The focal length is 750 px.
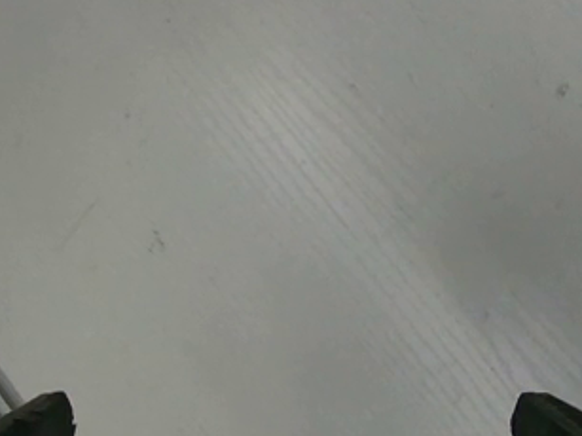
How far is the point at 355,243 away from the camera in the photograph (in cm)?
27.7

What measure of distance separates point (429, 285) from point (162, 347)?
12.2 cm

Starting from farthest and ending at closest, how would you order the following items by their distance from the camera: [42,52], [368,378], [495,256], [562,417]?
1. [42,52]
2. [368,378]
3. [495,256]
4. [562,417]

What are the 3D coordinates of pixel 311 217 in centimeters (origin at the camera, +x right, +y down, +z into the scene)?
(0.8, 0.0, 28.4)

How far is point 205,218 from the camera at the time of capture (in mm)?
305

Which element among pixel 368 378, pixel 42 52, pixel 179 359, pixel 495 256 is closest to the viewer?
pixel 495 256

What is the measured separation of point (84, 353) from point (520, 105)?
21.5 centimetres

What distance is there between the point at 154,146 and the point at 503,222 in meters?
0.145

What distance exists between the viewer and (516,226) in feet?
0.826

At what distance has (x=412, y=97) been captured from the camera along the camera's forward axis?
266mm

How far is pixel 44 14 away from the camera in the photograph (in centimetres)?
33.5

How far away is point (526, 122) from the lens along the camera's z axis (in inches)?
9.81

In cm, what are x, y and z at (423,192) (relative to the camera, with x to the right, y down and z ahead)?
(4.7, -0.9, 26.5)

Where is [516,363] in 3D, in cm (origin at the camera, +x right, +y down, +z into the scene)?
(7.8, 5.0, 25.4)

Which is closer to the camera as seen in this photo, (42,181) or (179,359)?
(179,359)

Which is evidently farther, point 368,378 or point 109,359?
point 109,359

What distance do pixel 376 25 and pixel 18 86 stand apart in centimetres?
17.0

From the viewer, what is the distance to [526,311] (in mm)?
252

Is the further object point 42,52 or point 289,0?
point 42,52

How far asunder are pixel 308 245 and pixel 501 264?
0.073 m

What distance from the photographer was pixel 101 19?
32.1 centimetres

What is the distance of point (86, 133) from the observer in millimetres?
329
